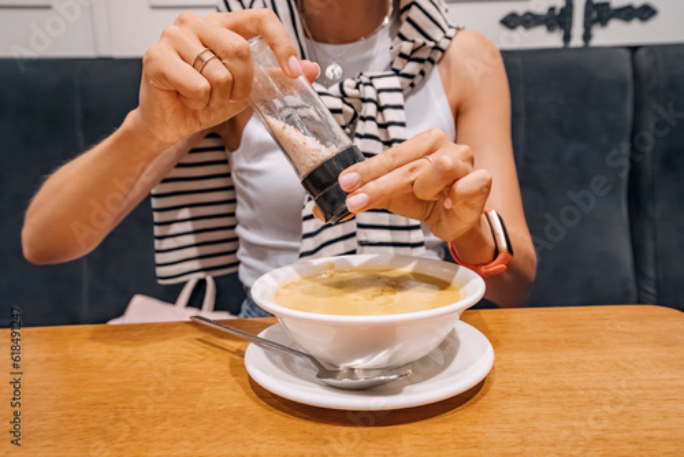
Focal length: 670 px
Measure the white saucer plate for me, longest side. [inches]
Around 6.4 inches long.

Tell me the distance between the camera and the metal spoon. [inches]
Depth: 17.8 inches.

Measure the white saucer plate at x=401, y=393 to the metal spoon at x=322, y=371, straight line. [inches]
Roughly 2.2 inches.

